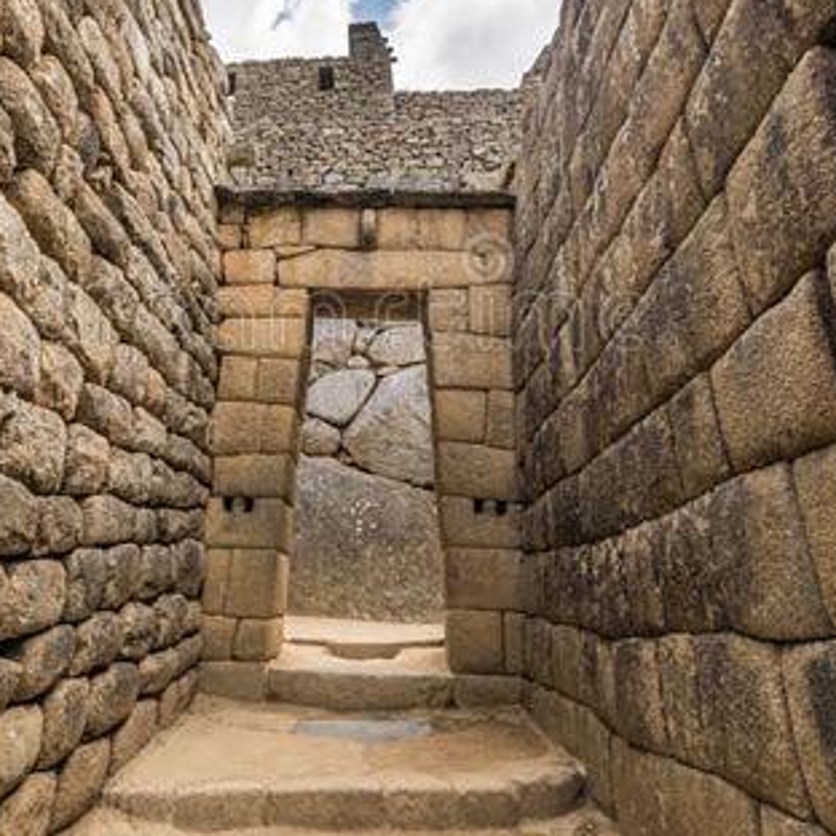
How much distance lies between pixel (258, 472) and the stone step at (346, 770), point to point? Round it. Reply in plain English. Pixel (258, 472) and the stone step at (346, 770) are 2.0 metres apart.
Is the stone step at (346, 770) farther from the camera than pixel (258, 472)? no
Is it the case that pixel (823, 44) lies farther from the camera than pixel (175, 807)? no
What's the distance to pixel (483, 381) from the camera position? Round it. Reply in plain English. Pixel (483, 381) lies at roughly 5.9 metres from the camera.
